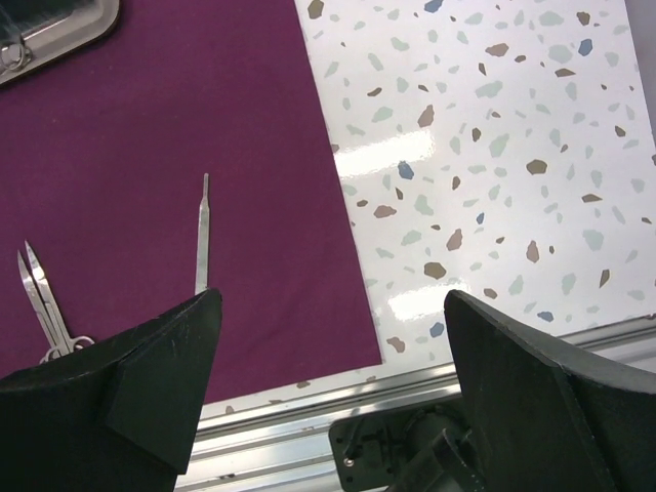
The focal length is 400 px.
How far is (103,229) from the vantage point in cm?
39.1

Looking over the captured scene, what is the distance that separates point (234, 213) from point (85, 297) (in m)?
0.171

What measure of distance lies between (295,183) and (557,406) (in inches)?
13.07

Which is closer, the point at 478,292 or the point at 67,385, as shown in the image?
the point at 67,385

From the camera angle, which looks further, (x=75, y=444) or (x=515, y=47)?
(x=515, y=47)

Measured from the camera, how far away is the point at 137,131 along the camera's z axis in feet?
1.261

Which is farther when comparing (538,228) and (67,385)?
(538,228)

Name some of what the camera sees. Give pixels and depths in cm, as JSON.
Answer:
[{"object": "scissors", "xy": [41, 297], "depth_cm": 39.7}, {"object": "slim steel instrument", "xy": [202, 241], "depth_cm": 38.8}]

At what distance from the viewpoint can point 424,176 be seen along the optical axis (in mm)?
381

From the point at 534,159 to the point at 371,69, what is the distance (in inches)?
6.88

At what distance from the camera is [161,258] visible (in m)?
0.391

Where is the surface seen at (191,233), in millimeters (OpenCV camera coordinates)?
(-140, -19, 388)

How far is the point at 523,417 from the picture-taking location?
88mm

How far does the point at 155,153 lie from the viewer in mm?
385

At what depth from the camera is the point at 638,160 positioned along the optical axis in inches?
14.68

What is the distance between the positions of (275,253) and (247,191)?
0.214 feet

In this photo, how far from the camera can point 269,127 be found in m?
0.381

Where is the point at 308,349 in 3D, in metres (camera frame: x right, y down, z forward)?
(-0.027, 0.094, 0.392)
